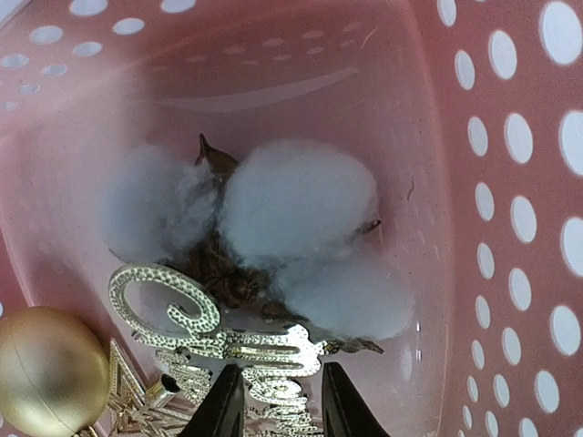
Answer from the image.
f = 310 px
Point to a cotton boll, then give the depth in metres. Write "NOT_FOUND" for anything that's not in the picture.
(x=296, y=206), 0.077 metres
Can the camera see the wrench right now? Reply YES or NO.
NO
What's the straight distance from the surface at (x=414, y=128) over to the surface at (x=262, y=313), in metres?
0.066 metres
